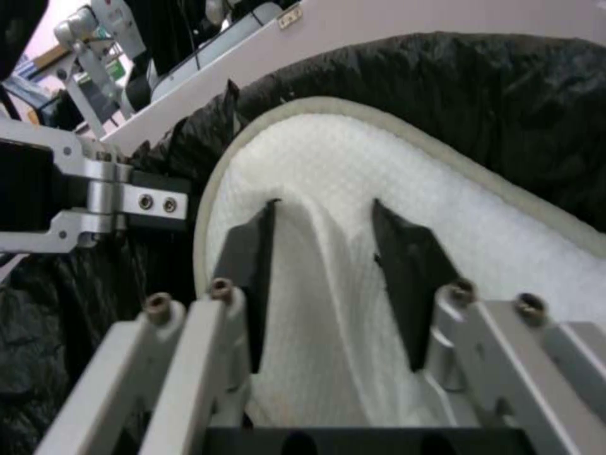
Which of these is closer to the viewer: the point at [250, 64] or the point at [140, 205]? -> the point at [140, 205]
Does the point at [358, 31] lie farther from the camera than the point at [54, 97]? -> no
Along the viewing direction, how far away is the point at [126, 177]? -> 0.179 metres
camera to the point at [51, 67] distance pls -> 1.971 metres
